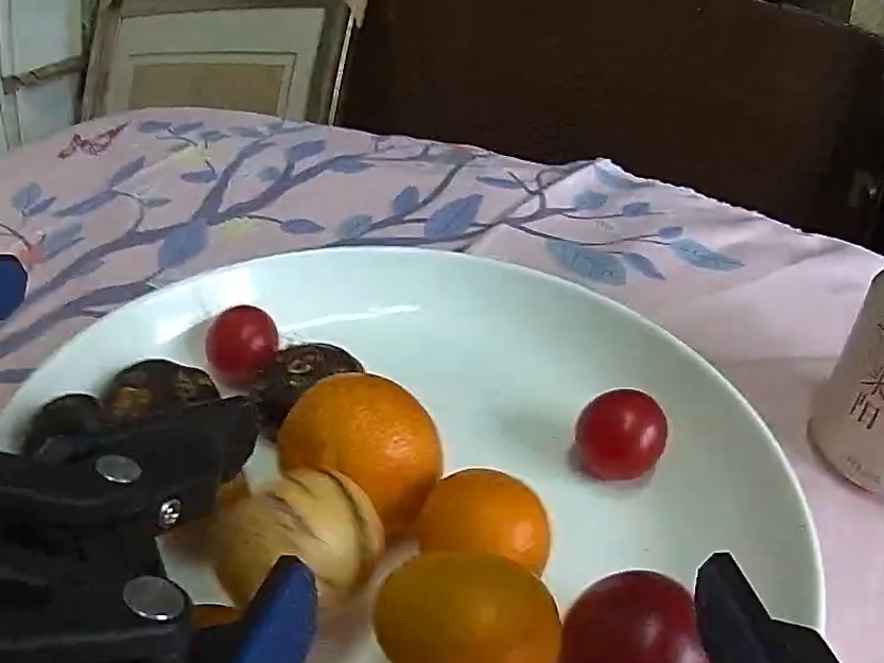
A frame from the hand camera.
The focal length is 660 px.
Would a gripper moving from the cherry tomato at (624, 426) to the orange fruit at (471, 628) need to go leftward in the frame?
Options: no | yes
yes
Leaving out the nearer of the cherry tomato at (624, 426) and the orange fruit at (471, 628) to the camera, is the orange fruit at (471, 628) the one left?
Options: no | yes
no
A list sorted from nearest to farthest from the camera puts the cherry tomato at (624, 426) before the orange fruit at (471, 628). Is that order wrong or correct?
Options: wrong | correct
wrong
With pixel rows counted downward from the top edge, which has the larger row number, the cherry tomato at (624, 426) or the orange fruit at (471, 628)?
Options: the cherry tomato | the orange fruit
the orange fruit
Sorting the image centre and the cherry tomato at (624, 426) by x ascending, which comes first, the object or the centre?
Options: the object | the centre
the centre
